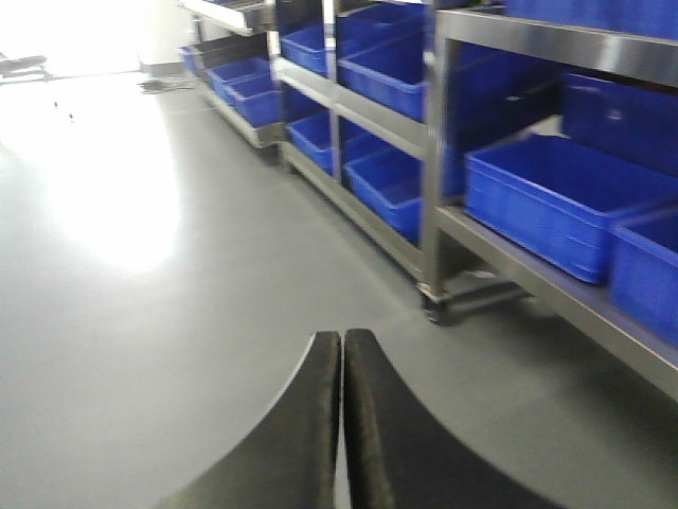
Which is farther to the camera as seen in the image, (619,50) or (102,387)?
(102,387)

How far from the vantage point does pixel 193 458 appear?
1213 mm

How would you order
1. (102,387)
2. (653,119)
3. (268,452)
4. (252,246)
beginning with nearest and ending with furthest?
(268,452), (653,119), (102,387), (252,246)

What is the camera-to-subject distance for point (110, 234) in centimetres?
222.6

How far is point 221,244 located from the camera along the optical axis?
2118 millimetres

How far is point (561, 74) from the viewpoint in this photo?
1475mm

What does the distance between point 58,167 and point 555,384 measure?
9.043 feet

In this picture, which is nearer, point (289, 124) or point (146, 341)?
point (146, 341)

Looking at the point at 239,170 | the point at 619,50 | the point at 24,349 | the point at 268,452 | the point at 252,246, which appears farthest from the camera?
the point at 239,170

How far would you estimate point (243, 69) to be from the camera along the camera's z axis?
3448 mm

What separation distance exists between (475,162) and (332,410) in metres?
1.322

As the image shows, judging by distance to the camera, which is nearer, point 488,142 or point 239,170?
point 488,142

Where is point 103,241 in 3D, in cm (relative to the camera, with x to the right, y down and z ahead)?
(-96.0, 1.7, 218.1)

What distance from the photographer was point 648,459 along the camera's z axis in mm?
1174

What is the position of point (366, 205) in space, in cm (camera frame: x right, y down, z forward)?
(11.3, -12.2, 200.2)

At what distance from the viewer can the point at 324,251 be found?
2039 mm

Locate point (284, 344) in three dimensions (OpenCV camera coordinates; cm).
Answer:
(-15.4, 31.8, 156.0)

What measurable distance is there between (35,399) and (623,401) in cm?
152.6

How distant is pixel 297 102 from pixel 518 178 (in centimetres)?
167.8

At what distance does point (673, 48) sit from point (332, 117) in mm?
1434

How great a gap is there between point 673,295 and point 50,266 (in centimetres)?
200.0

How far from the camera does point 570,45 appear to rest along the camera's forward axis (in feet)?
2.950

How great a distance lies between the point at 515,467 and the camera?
1.162 metres
